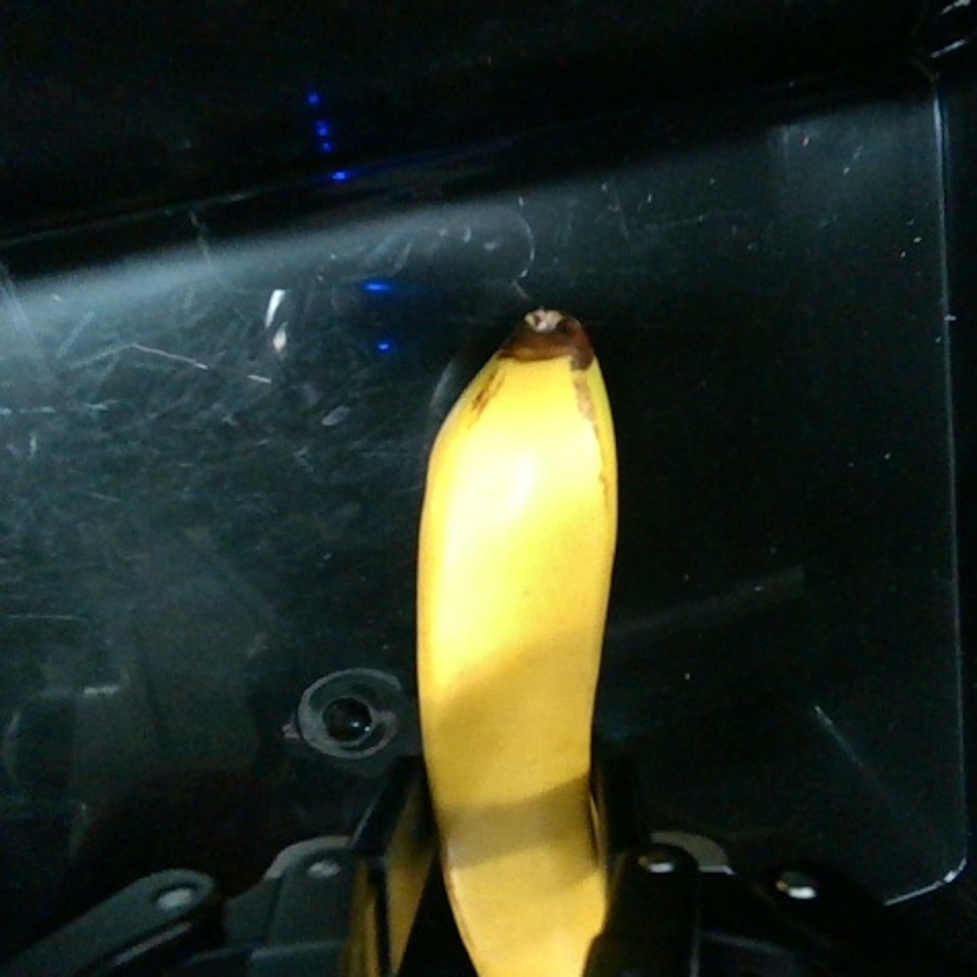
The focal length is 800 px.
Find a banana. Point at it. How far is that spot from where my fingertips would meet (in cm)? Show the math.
Where the fingertips would meet: at (514, 802), depth ~ 16.4 cm
Banana: at (520, 512), depth ~ 12.6 cm
Ahead = object depth - fingertip depth = 12.6 - 16.4 = -3.8 cm
Right of the fingertips ~ 0.3 cm
Down from the fingertips ~ -6.1 cm
Straight-line distance = sqrt(ahead**2 + right**2 + down**2) = sqrt((-3.8)**2 + 0.3**2 + (-6.1)**2) = 7.2 cm
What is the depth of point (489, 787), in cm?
14.0
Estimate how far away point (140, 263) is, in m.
0.14
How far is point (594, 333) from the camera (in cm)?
15.8
